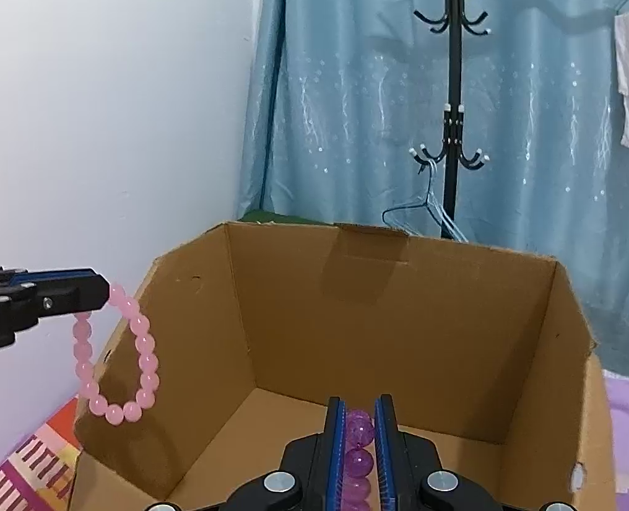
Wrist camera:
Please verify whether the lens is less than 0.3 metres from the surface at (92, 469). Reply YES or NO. YES
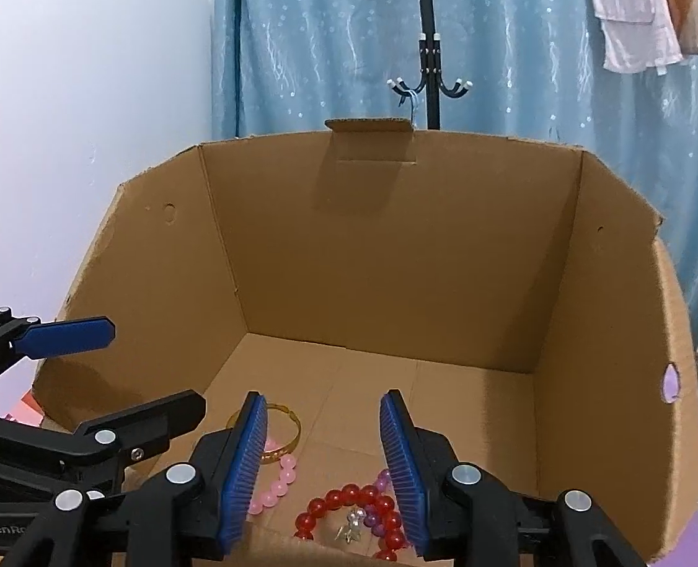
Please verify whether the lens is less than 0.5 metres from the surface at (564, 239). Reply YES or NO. YES
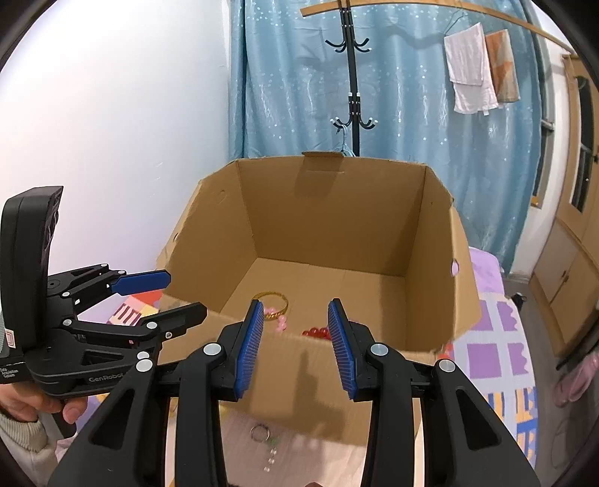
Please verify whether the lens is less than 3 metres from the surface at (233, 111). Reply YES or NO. YES
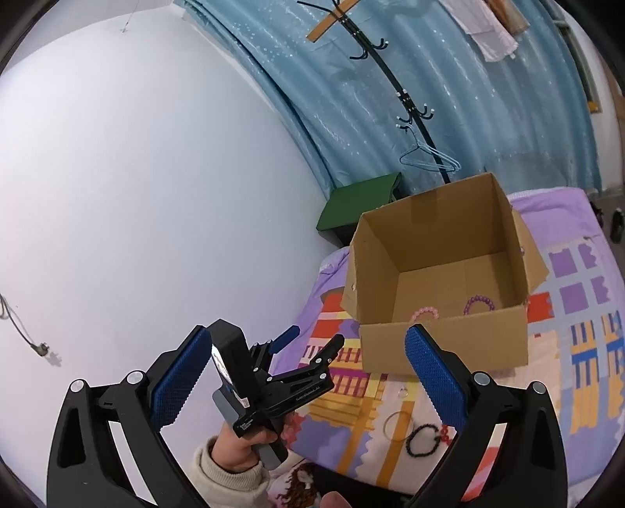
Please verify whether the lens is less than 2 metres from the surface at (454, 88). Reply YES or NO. YES
